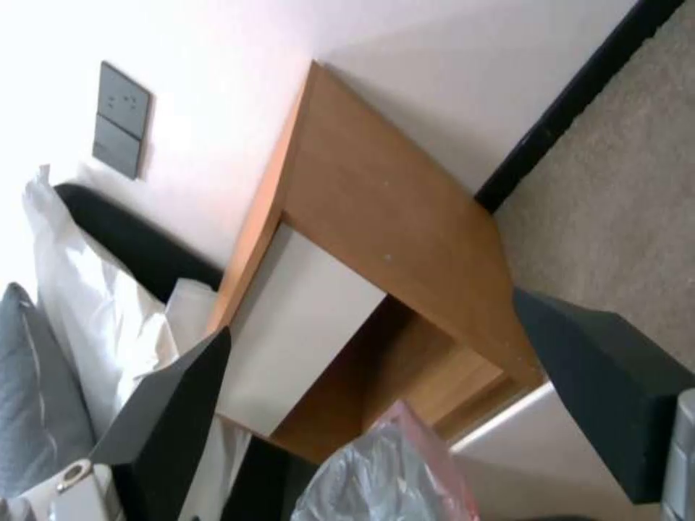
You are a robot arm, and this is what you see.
I'd like the distance from the camera to the point at 475,214.
=> 68.5 cm
At what distance from the camera does the point at 19,286 appear?
=> 67.5 cm
Not the pixel distance, the real one: how far is the point at 150,129 from the point at 535,181?
=> 75.6 cm
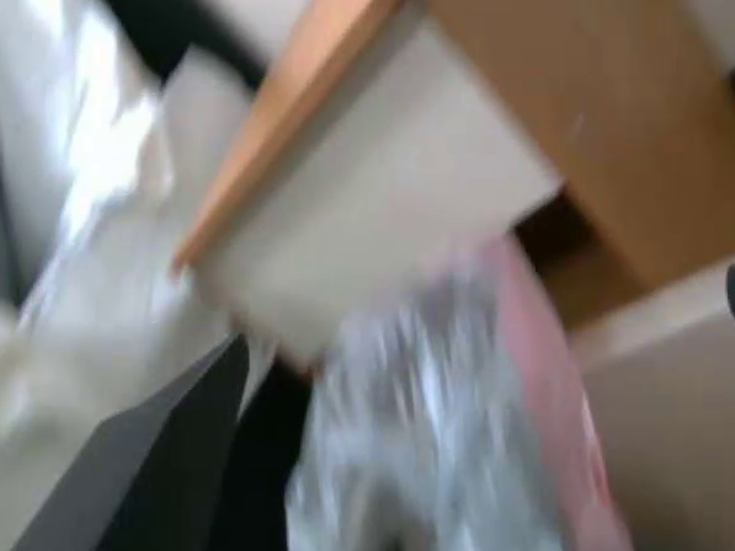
I'd like the distance from the camera to the point at 611,53.
=> 45.6 cm
At what distance from the camera does the point at 331,180 appear?
=> 46.7 cm
Not the pixel distance, the real one: how far is the point at 693,145 from the point at 569,97?
=> 19.3 cm
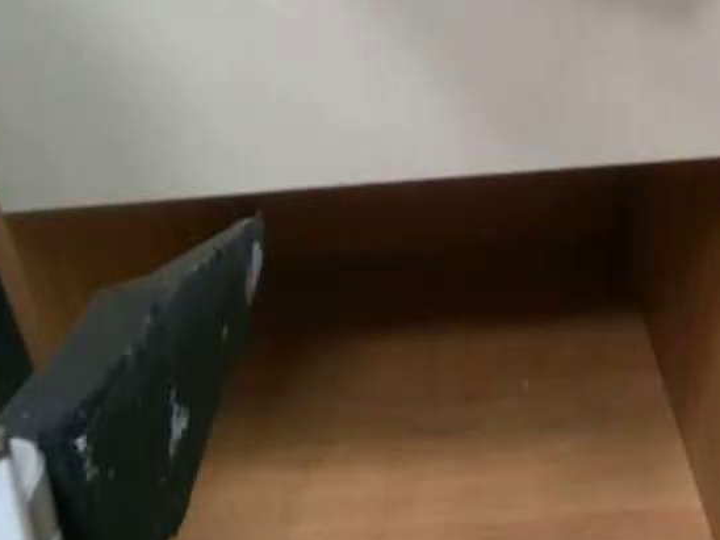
I'd like the distance from the camera to the point at 360,75.
=> 27.0 cm
At what distance from the camera does the point at 202,275 appear?
=> 10.6 cm
Not the pixel distance, the real one: how far is the point at 122,178 from the point at 88,3?
=> 6.0 cm
